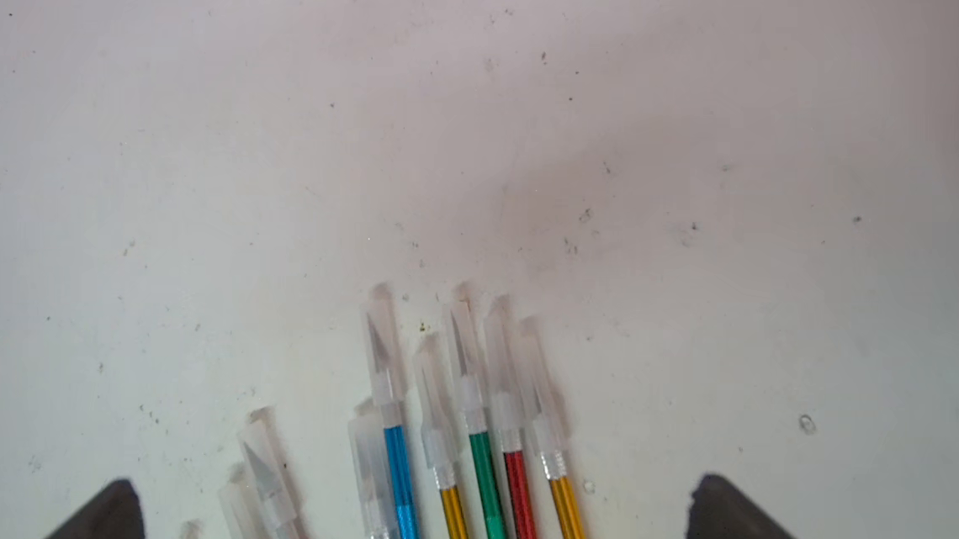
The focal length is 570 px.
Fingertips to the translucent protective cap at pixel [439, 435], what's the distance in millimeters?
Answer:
It's 137 millimetres.
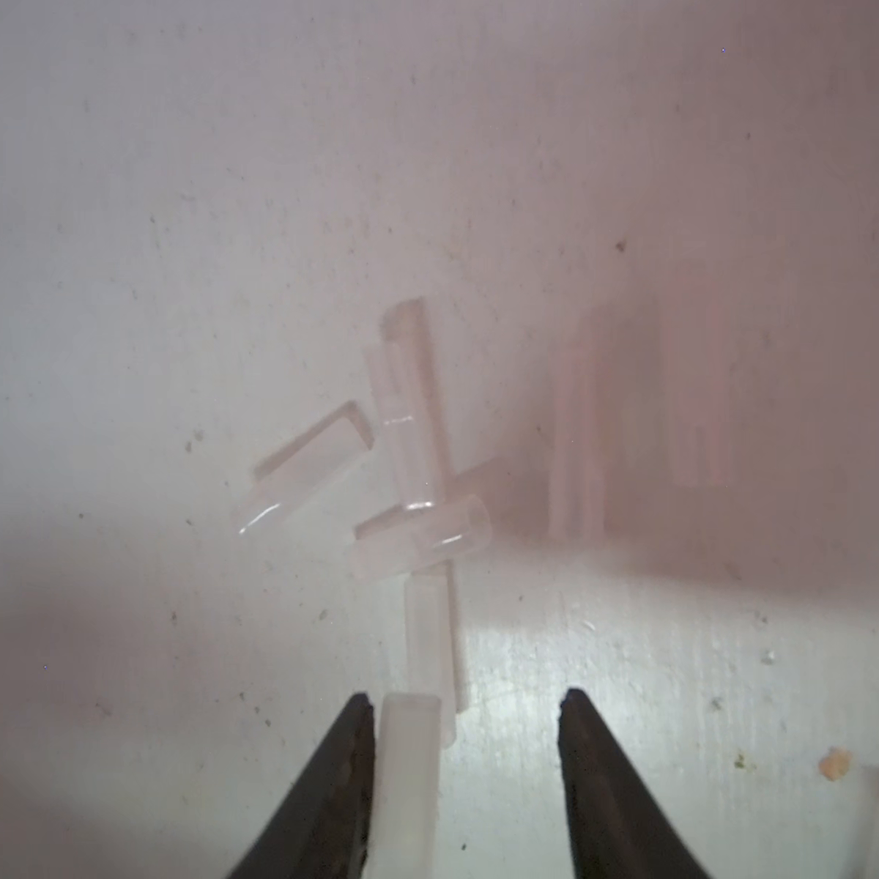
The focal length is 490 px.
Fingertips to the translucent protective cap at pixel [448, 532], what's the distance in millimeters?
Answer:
It's 48 millimetres.
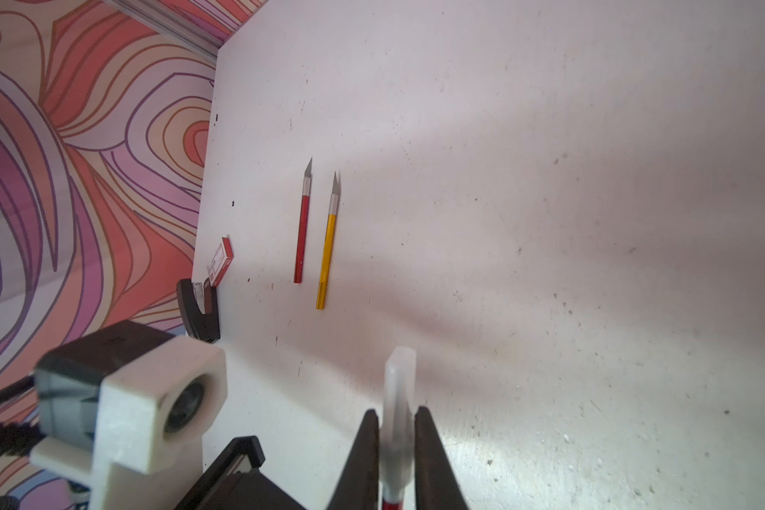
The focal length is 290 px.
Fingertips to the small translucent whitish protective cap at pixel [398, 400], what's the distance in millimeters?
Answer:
It's 16 millimetres.
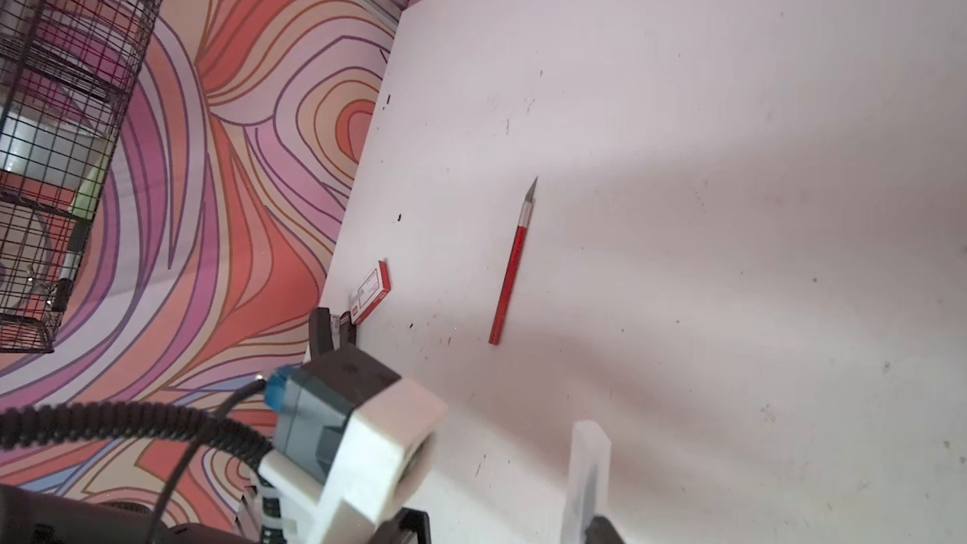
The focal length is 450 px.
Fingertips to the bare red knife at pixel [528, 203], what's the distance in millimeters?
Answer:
It's 314 millimetres.
